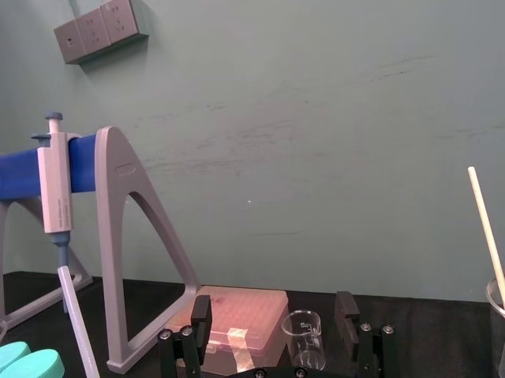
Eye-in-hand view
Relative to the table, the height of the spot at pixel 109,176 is 22 cm.
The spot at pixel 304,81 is 30 cm above the table.
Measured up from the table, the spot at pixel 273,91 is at 29 cm.
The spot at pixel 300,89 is 28 cm above the table.
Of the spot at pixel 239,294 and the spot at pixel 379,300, the spot at pixel 379,300 is lower.
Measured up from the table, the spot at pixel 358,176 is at 9 cm.
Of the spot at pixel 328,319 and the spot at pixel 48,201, the spot at pixel 48,201 is higher.
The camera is 26 cm above the table.
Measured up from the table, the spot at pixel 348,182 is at 8 cm.
